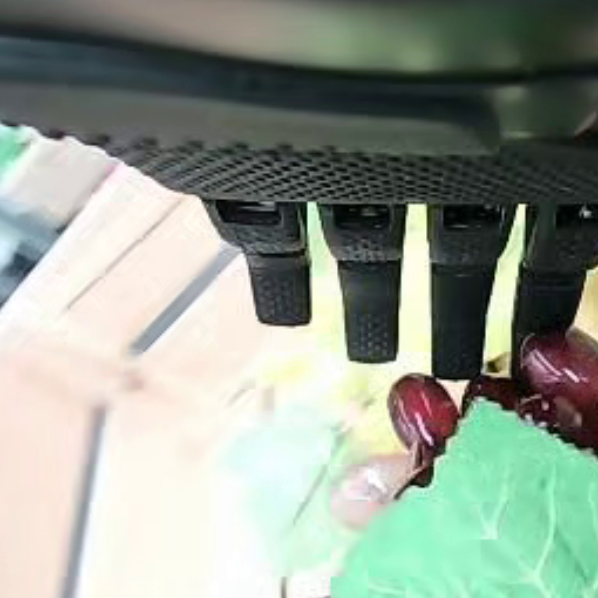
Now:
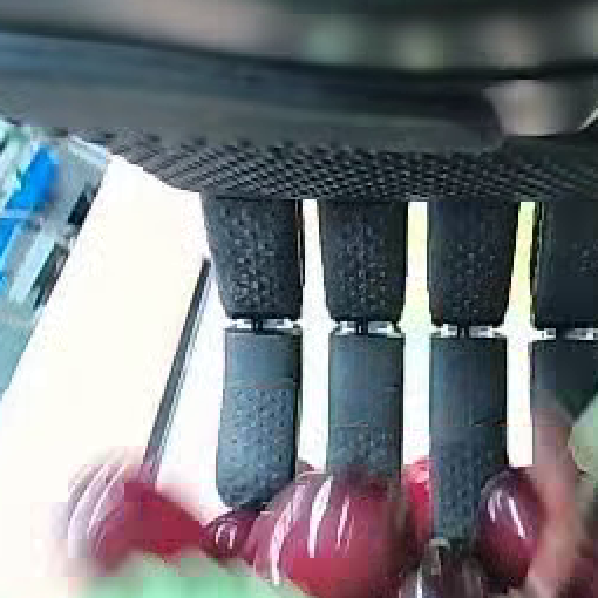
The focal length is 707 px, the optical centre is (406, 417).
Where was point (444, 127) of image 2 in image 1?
on the gripper
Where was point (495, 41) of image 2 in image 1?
on the gripper
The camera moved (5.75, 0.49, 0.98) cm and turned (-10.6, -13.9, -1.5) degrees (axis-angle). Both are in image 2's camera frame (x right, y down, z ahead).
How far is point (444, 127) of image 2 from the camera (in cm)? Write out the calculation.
Match in image 1: it moves with the camera, so can't triangulate
Depth: about 6.3 cm
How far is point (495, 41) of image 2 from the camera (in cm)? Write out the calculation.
Match in image 1: it moves with the camera, so can't triangulate
Depth: about 5.2 cm
